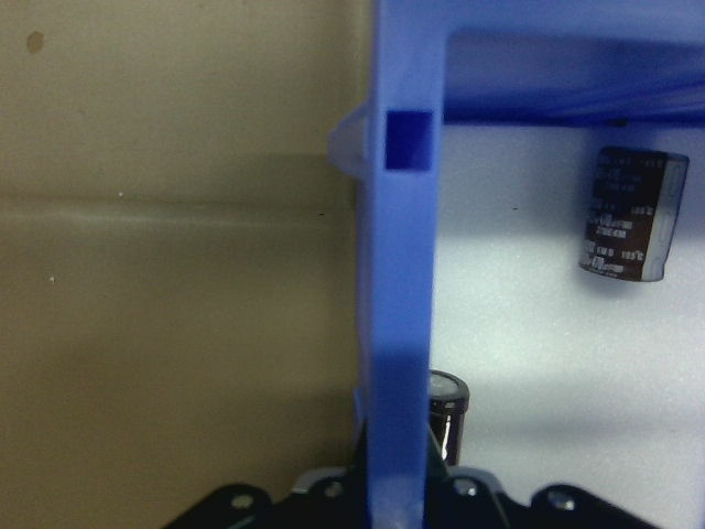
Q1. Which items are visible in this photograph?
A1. Dark cylindrical components, a blue-walled bin, a brown surface and black gripper parts

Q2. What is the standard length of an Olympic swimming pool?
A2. An Olympic swimming pool is 50 metres long.

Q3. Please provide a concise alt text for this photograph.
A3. A view from above a blue-walled bin holding dark cylindrical components, beside a plain brown surface.

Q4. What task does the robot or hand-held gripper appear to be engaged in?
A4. Picking parts from a bin

Q5. How far back from the lens is the blue wall at 402,332? In metres, please. Answer in JSON.
A5. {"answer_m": 0.091}

